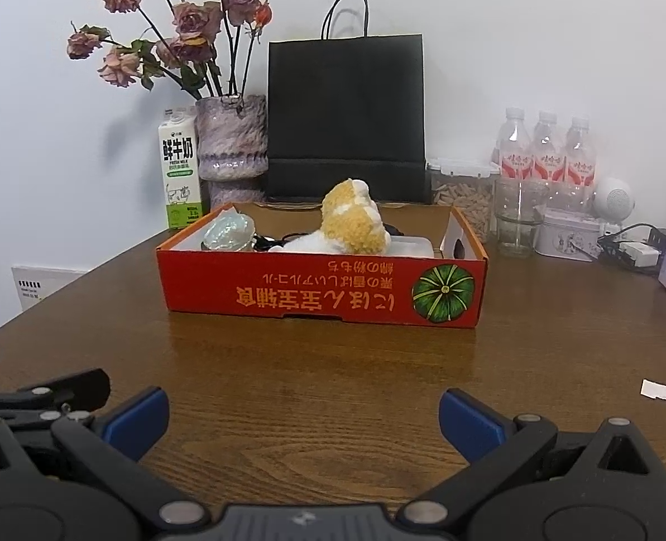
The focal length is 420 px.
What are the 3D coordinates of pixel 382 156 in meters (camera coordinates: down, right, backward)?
(-0.179, 0.078, -0.635)

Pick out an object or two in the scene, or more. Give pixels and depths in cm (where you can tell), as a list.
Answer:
- glass [518,215]
- shallow red cardboard box [321,291]: 39.7 cm
- yellow-and-white plush toy [356,218]: 39.1 cm

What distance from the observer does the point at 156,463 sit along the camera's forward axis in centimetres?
23.0

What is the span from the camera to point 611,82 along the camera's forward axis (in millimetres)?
586

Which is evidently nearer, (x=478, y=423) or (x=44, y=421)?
(x=44, y=421)

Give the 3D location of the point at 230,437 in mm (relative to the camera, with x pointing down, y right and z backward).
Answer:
(113, -68, -258)

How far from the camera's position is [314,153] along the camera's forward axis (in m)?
0.659

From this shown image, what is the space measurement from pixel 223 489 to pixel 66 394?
119mm

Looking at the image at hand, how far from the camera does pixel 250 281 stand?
403 mm

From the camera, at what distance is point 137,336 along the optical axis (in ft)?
1.261

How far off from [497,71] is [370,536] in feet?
2.518

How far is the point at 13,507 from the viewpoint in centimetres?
4.1

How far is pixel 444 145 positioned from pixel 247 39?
0.427m

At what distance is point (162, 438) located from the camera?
0.826 feet

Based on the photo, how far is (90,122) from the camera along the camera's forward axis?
0.850 meters

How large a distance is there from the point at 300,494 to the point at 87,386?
0.133 metres

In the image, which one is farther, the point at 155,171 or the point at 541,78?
the point at 155,171
